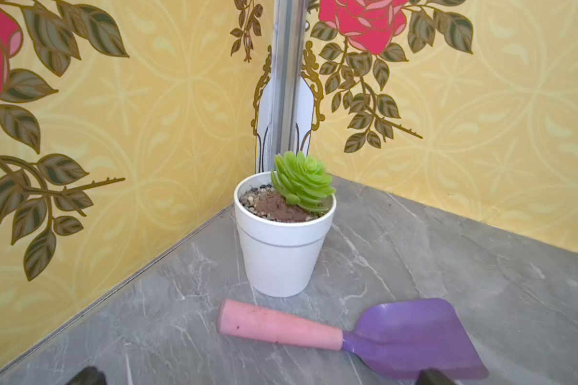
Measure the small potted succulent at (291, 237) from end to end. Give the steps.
True size ≈ 12.4 cm
Opposite edges: (276, 155), (301, 291)
Size in pixels = sqrt((301 - 276)^2 + (291 - 155)^2) = 138 px
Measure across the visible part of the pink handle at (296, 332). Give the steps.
True size ≈ 10.0 cm
Opposite edges: (219, 315), (341, 343)
Size in pixels = sqrt((341 - 219)^2 + (343 - 315)^2) = 125 px
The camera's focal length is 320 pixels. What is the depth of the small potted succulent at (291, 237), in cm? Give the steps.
Depth = focal length * true size / size in pixels = 320 * 12.4 / 138 = 28.8 cm
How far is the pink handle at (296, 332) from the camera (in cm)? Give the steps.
Depth = focal length * true size / size in pixels = 320 * 10.0 / 125 = 25.6 cm
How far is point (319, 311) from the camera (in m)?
0.30
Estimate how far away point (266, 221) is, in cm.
25.8
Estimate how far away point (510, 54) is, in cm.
38.2
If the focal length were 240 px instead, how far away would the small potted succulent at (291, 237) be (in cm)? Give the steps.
Depth = focal length * true size / size in pixels = 240 * 12.4 / 138 = 21.6 cm
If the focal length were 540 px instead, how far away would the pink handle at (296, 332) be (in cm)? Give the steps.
Depth = focal length * true size / size in pixels = 540 * 10.0 / 125 = 43.2 cm
